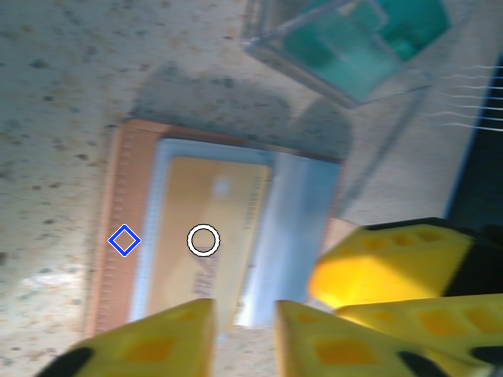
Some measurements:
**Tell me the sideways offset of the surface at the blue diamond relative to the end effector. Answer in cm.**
left 4.0

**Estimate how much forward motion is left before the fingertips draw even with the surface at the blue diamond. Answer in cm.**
2.1

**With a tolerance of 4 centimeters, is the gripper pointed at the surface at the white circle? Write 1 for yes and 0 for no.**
1

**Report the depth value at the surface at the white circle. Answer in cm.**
13.0

